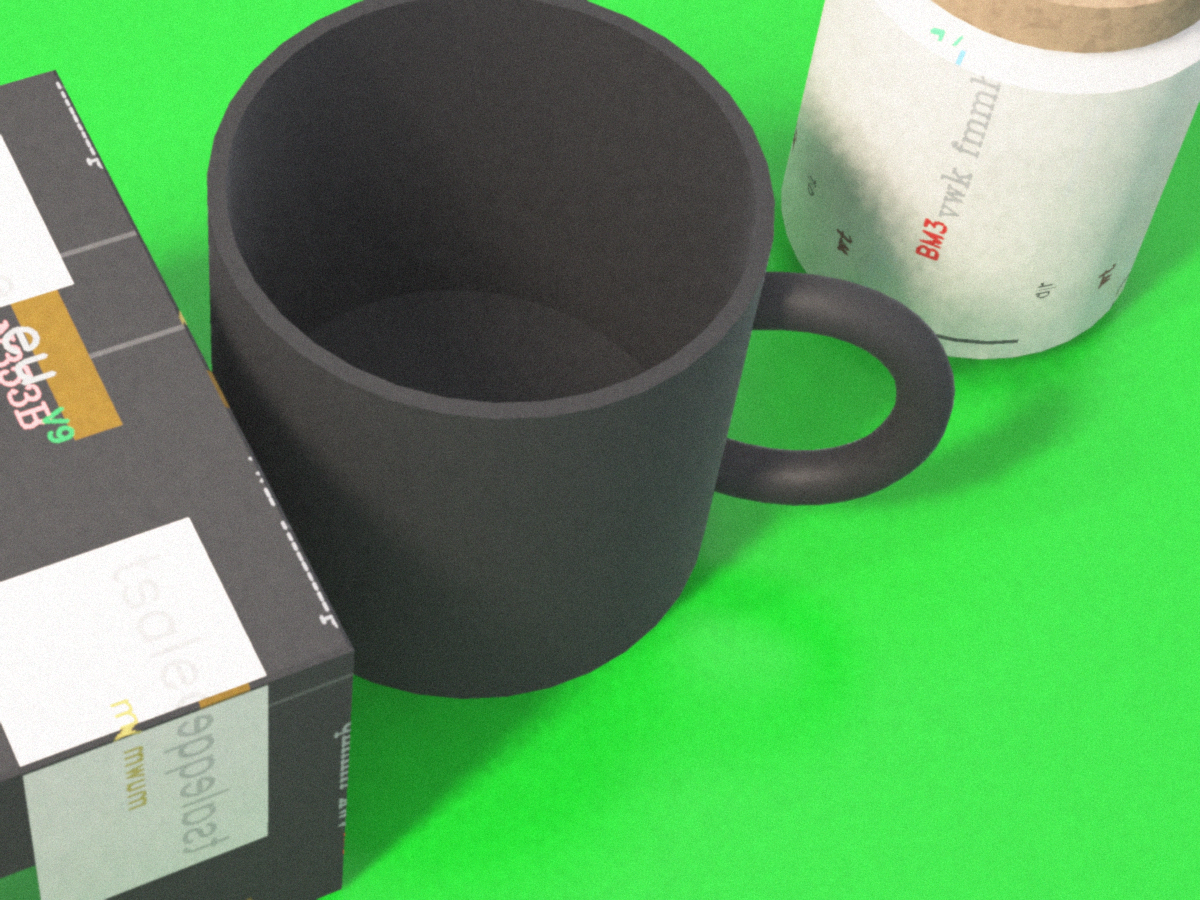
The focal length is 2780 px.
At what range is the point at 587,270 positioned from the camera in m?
0.523

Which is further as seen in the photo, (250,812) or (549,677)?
(549,677)

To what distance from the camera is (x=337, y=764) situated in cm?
42.8

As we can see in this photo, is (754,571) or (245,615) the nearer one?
(245,615)

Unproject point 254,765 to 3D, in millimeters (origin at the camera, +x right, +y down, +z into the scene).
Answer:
(-52, 47, 416)

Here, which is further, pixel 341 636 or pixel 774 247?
pixel 774 247

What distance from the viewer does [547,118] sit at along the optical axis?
1.624 feet

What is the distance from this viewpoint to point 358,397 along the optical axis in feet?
1.391

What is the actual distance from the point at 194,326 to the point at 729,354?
0.132 metres

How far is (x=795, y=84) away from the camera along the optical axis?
58.3cm

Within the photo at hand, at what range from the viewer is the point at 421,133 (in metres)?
0.498

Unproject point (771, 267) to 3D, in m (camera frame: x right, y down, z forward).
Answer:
(0.034, -0.036, 0.554)

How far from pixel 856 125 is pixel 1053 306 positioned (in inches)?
2.17

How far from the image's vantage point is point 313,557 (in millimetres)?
467

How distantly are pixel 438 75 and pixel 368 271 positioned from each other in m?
0.052

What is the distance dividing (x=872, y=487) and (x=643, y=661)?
0.052 meters

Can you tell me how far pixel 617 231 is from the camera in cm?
51.0
